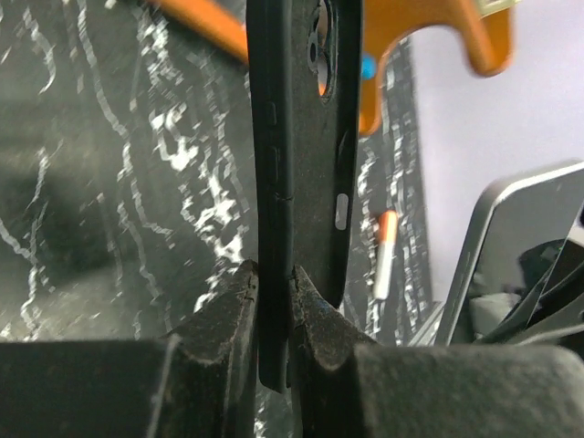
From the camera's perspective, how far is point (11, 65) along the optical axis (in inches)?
7.48

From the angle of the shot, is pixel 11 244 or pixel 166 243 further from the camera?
pixel 166 243

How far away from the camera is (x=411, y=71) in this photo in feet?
2.186

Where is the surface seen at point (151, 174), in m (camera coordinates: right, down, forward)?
(-0.092, -0.029, 0.253)

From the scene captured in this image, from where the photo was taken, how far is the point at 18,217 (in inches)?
7.51

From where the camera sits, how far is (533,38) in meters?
0.608

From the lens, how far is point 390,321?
56.8 centimetres

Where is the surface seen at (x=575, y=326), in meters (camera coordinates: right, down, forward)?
(0.161, 0.061, 0.226)

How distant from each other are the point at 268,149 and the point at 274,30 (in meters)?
0.029

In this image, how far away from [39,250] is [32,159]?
0.154 feet

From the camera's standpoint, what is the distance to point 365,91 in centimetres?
45.8

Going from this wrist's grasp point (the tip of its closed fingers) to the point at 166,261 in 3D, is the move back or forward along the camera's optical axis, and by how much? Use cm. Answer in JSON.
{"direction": "forward", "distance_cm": 11.1}

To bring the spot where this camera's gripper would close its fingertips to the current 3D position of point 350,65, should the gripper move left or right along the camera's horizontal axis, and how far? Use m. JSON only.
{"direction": "right", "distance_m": 0.028}

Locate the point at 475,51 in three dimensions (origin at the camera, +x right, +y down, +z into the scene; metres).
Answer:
(0.167, -0.152, 0.362)

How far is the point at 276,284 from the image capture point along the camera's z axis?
0.124 m

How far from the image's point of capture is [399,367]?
0.033m

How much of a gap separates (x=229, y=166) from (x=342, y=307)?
230 mm

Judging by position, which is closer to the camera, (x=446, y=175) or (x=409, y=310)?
(x=409, y=310)

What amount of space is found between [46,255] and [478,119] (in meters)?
0.672

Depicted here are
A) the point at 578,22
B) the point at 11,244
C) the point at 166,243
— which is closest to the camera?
the point at 11,244

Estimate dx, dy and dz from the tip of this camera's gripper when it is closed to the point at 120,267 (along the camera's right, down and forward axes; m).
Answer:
(-0.096, 0.010, 0.085)

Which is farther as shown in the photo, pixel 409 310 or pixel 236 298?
pixel 409 310

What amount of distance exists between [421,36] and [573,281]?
572 mm

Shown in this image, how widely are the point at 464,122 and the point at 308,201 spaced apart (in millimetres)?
634

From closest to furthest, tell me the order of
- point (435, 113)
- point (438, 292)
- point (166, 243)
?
point (166, 243)
point (435, 113)
point (438, 292)

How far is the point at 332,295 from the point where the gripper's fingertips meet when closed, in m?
0.059

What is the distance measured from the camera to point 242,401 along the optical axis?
0.266 feet
